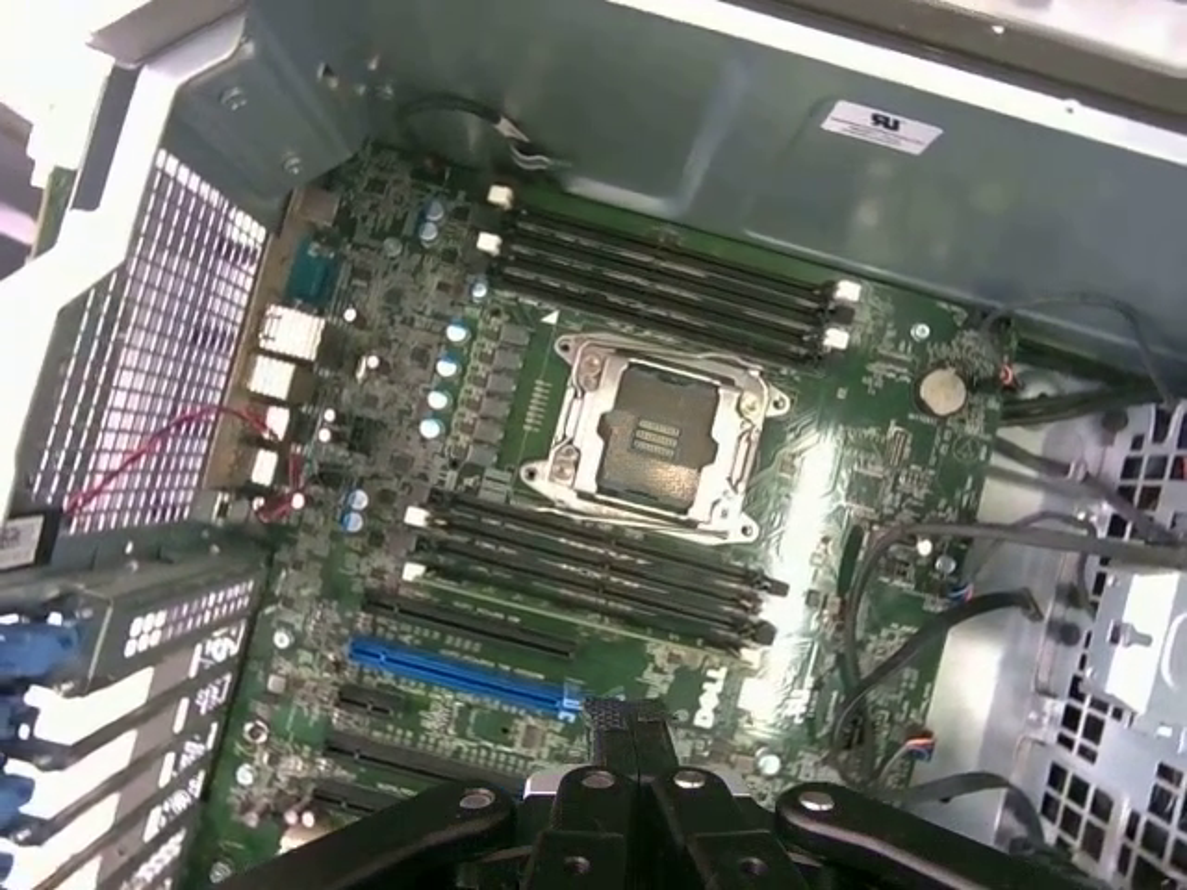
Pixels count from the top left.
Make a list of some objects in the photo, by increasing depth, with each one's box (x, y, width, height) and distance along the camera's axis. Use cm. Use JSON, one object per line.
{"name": "red cable", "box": [65, 406, 235, 109], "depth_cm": 20.1}
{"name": "black cable", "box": [879, 771, 165, 75], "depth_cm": 29.3}
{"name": "black cable", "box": [831, 591, 209, 193], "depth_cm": 29.4}
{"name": "black PCIe slot", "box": [312, 779, 89, 37], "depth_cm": 29.7}
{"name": "blue PCIe slot", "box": [349, 638, 232, 81], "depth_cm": 29.7}
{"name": "black cable", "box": [994, 436, 186, 107], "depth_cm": 29.8}
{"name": "black RAM slot", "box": [336, 684, 72, 34], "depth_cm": 29.8}
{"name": "black cable", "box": [981, 293, 195, 117], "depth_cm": 29.9}
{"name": "black PCIe slot", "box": [364, 597, 213, 63], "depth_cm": 30.0}
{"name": "black PCIe slot", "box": [323, 731, 200, 64], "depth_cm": 30.1}
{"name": "black PCIe slot", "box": [423, 551, 339, 102], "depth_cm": 30.6}
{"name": "black PCIe slot", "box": [441, 514, 319, 100], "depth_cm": 30.7}
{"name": "green motherboard", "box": [189, 146, 811, 740], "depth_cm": 30.7}
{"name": "silver CPU socket", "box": [519, 334, 271, 209], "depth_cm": 30.9}
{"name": "black PCIe slot", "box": [493, 265, 329, 100], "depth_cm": 31.0}
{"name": "black PCIe slot", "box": [514, 210, 315, 98], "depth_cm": 31.1}
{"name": "black PCIe slot", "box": [503, 232, 326, 105], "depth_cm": 31.2}

